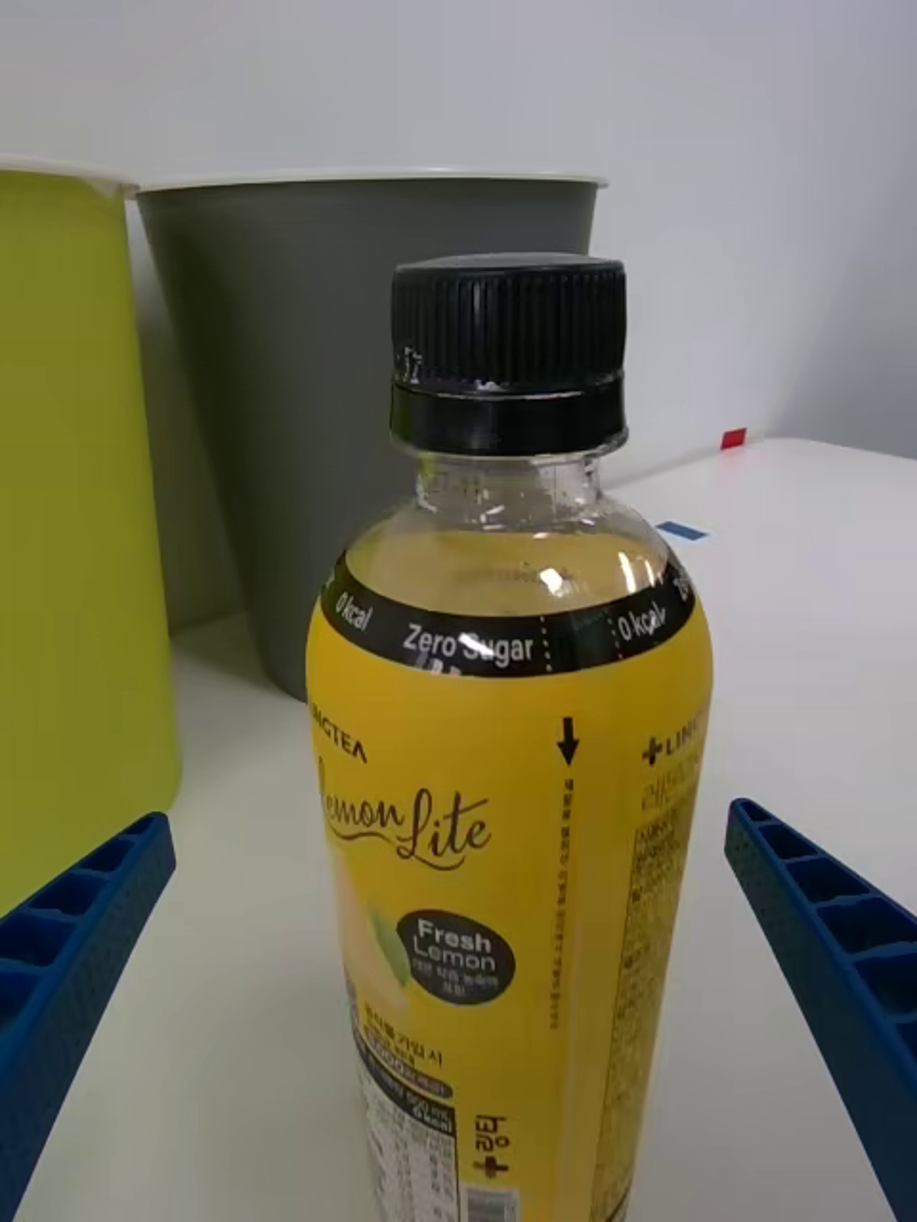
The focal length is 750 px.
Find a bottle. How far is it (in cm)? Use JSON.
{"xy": [511, 711], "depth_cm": 8.9}
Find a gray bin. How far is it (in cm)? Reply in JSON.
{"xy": [281, 325], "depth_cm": 27.3}
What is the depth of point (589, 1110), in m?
0.129
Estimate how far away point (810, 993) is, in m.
0.106
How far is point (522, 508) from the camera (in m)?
0.094
